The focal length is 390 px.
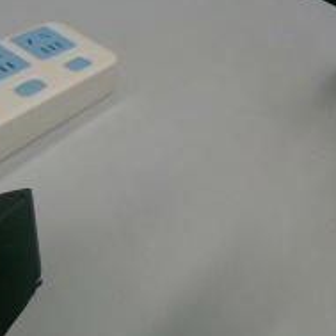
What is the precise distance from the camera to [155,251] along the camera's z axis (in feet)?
0.714

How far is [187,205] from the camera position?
0.801 feet

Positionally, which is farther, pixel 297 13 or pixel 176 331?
pixel 297 13

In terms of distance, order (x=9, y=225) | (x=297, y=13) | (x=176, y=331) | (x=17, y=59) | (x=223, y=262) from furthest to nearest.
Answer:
(x=297, y=13) → (x=17, y=59) → (x=223, y=262) → (x=176, y=331) → (x=9, y=225)

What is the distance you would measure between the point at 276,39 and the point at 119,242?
0.312 metres

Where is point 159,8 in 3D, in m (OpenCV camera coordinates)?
(-0.009, -0.172, 0.419)

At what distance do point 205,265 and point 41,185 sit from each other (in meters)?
0.108

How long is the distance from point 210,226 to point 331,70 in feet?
0.854

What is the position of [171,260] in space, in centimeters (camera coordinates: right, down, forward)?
(0.2, 5.2, 21.5)

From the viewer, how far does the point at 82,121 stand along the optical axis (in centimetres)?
27.9

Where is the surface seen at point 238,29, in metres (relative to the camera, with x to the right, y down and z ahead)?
(0.078, -0.152, 0.421)

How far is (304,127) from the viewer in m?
0.324

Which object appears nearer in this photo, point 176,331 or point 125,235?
point 176,331

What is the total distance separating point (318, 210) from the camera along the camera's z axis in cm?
26.2

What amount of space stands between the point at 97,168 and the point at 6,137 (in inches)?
2.20

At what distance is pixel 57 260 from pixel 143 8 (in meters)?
0.302

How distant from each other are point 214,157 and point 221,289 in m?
0.102

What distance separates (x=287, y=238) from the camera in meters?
0.240

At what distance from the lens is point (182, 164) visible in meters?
0.267

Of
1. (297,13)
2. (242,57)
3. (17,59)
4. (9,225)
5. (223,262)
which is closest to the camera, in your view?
(9,225)

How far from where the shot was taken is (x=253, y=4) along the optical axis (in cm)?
47.3

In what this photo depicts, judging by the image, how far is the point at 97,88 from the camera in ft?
0.926

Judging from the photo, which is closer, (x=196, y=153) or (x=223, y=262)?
(x=223, y=262)
